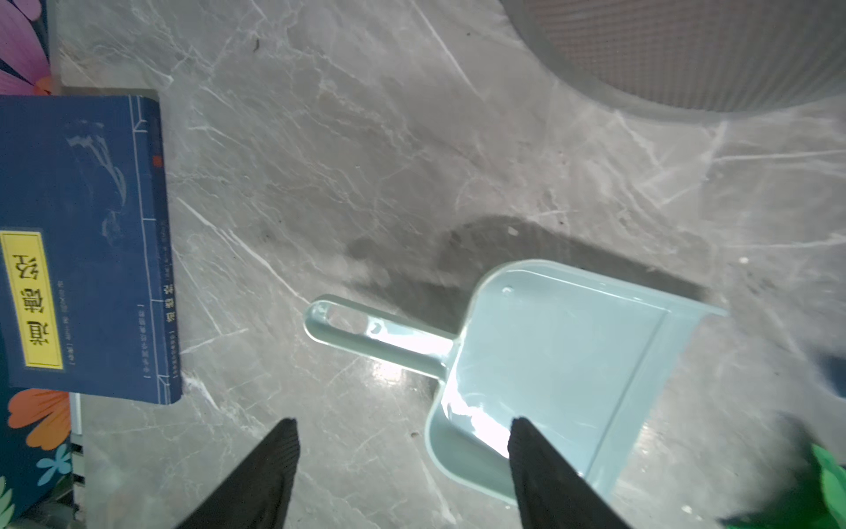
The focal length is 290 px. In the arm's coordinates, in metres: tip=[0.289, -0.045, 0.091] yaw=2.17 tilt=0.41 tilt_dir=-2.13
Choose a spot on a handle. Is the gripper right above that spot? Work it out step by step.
Handle: at (395, 340)
Where the gripper would land: (426, 348)
Error right in the picture ≈ -0.018 m
Error up in the picture ≈ 0.004 m
Picture right, in the arm's axes = (cos(yaw), sin(yaw)) = (cos(2.17), sin(2.17)) = (-0.564, 0.826)
Picture up, in the arm's axes = (-sin(yaw), cos(yaw)) = (-0.826, -0.564)
Move = error right · picture right + error up · picture up = -0.018 · (-0.564, 0.826) + 0.004 · (-0.826, -0.564) = (0.007, -0.017) m
Goal = tip + move = (0.289, -0.045) + (0.007, -0.017) = (0.296, -0.062) m
Distance to move = √(0.007² + (-0.017)²) = 0.018 m
Lined up (within 0.02 m)? 0.018 < 0.02, so yes
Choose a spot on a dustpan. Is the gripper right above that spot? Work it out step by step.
Dustpan: at (568, 344)
Where the gripper would land: (426, 348)
Error right in the picture ≈ 0.078 m
Error up in the picture ≈ 0.005 m
Picture right, in the arm's axes = (cos(yaw), sin(yaw)) = (cos(2.17), sin(2.17)) = (-0.564, 0.826)
Picture up, in the arm's axes = (-sin(yaw), cos(yaw)) = (-0.826, -0.564)
Move = error right · picture right + error up · picture up = 0.078 · (-0.564, 0.826) + 0.005 · (-0.826, -0.564) = (-0.048, 0.062) m
Goal = tip + move = (0.289, -0.045) + (-0.048, 0.062) = (0.241, 0.017) m
Distance to move = √((-0.048)² + 0.062²) = 0.078 m
Lined up (within 0.02 m)? 0.078 ≥ 0.02, so no
